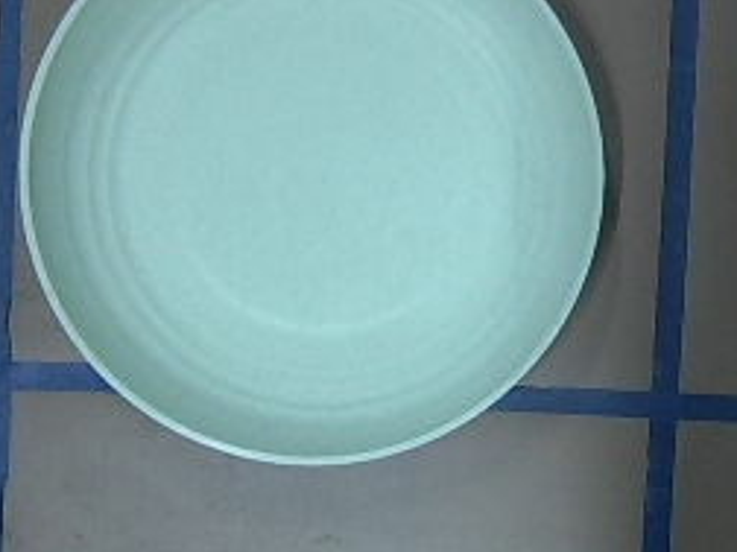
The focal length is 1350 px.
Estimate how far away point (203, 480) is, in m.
0.49
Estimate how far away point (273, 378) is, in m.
0.49
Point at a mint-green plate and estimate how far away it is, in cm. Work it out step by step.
Position in the image: (311, 129)
Endpoints: (21, 173), (603, 173)
Size in pixels = 603 - 21 = 582 px
Actual size ≈ 20.0 cm
Distance from the camera = focal length * actual size / size in pixels = 1350 * 20.0 / 582 = 46.4 cm
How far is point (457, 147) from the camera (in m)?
0.48
